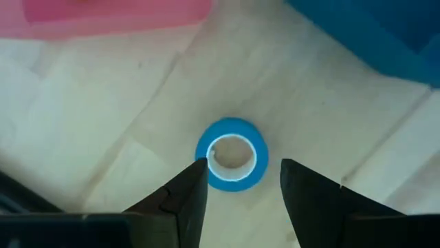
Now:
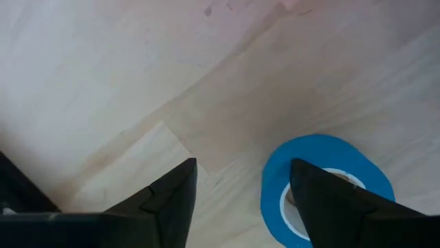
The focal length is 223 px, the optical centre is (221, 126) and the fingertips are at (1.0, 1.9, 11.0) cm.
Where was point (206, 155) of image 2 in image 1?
[163, 150]
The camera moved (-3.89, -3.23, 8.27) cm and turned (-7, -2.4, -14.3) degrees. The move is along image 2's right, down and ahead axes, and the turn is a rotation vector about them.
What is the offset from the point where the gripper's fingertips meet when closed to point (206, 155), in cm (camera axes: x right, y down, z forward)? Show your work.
In image 1: (163, 150)
Lens distortion: small
Corrected for the turn = (163, 150) rotated by (7, 2.4, 14.3) degrees = (172, 109)
Shift in y = 109 − 155 = -46 px
Pixels from centre = 109 − 126 = -17 px
Depth = (focal length × move down − pixels from centre × move ahead) / shift = (223 × (-3.23) − (-17) × 8.27) / (-46) = (-720.29 − (-140.59)) / (-46) = -579.7 / (-46) = 12.6 cm
Right of the camera = (x − centre x) × depth / focal length = (206 − 221) × 12.6 / 223 = -0.8 cm
Down from the camera = (y − centre y) × depth / focal length = (155 − 126) × 12.6 / 223 = 1.6 cm
From the fingertips = (right, down, depth) − fingertips = (-0.8, 1.6, 12.6) − (1.0, 1.9, 11.0) = (-1.8, -0.3, 1.6) cm
Between the fingers? no
